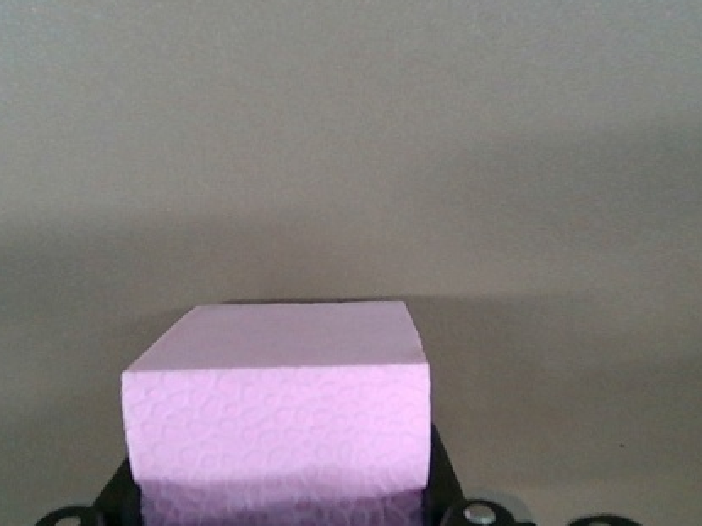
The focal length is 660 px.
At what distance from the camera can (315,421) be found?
0.412ft

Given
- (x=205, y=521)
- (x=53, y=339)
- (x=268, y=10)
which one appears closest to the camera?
(x=205, y=521)

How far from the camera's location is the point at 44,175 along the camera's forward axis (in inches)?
6.88

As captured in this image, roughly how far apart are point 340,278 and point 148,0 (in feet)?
0.297

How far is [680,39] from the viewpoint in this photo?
0.565ft

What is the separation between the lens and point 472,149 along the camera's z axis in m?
0.179

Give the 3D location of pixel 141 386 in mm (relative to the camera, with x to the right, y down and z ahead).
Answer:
(-39, 23, 124)

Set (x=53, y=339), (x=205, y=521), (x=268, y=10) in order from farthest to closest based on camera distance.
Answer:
1. (x=53, y=339)
2. (x=268, y=10)
3. (x=205, y=521)

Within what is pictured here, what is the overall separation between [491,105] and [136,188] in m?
0.099

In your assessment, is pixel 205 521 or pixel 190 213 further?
pixel 190 213

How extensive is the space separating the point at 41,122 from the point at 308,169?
2.88 inches

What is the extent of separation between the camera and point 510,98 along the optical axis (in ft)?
0.577

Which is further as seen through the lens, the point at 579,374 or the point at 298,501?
the point at 579,374

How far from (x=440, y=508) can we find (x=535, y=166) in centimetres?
9.8

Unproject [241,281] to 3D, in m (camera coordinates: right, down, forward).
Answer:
(-0.031, 0.005, 0.184)

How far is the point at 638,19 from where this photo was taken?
17.1 centimetres

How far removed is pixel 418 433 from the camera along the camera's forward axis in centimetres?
12.7

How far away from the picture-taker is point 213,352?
135 millimetres

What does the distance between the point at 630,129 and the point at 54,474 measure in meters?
0.194

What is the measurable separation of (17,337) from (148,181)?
61 mm

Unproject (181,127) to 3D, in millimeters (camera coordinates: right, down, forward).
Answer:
(-45, -36, 171)

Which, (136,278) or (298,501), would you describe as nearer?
(298,501)

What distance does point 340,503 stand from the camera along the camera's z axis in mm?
129
